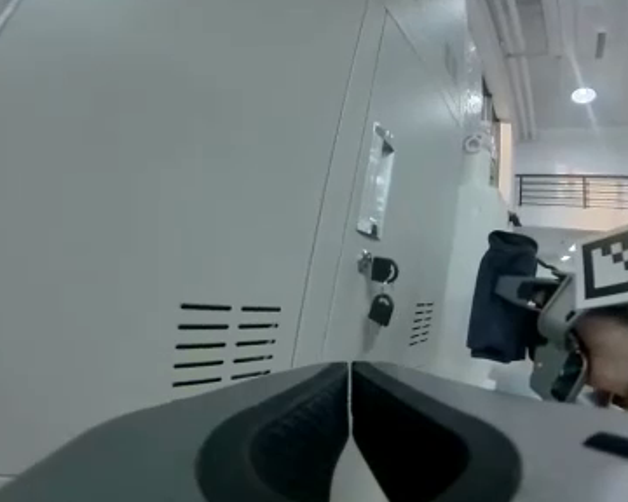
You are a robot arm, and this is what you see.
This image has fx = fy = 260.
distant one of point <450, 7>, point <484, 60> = point <484, 60>
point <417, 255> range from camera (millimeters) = 320
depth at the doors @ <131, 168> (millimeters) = 106
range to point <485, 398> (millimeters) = 67
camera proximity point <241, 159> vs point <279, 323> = point <241, 159>
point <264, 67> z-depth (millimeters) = 142
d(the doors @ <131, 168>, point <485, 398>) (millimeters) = 165
